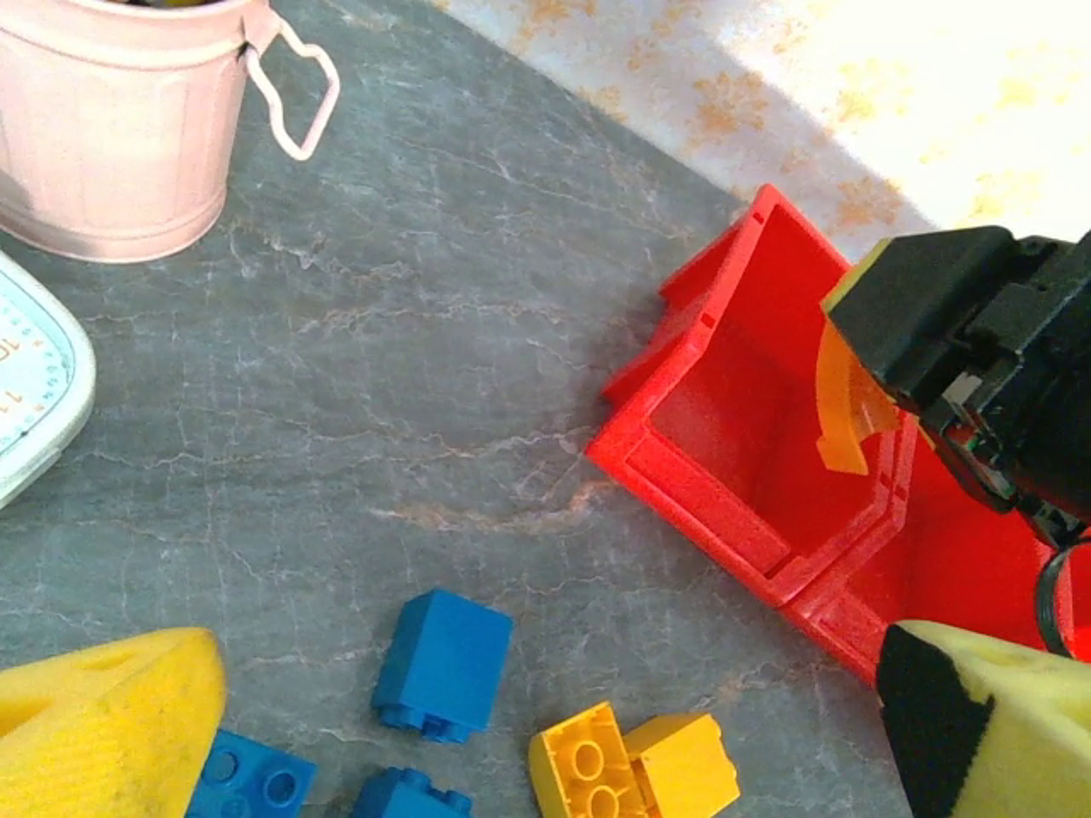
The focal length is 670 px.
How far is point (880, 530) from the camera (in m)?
0.296
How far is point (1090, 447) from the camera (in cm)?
17.9
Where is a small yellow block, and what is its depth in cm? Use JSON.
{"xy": [687, 776], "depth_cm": 25.0}
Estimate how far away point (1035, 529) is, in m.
0.229
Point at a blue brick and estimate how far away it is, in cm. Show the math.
Location: (437, 685)
Edge pixels: (422, 733), (467, 600)
Size in pixels = √((467 − 422)² + (733 − 600)²) = 140 px
True size ≈ 4.8 cm
Depth = focal length × true size / size in pixels = 670 × 4.8 / 140 = 23.0 cm
